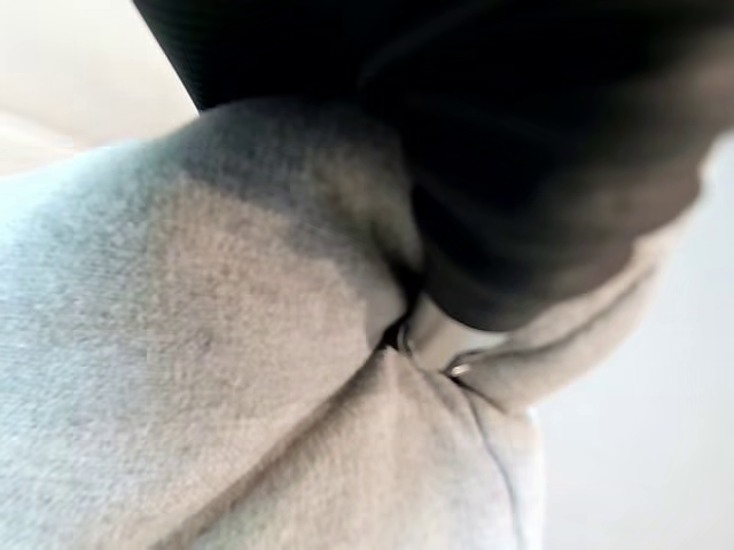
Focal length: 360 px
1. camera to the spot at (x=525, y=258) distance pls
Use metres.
0.064m
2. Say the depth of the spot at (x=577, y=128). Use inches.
1.9in
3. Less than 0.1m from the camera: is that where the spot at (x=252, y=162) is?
Yep
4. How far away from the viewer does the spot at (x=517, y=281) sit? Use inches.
2.7in
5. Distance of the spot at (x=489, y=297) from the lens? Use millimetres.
72mm
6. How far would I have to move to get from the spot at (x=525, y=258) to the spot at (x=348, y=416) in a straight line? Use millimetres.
49mm
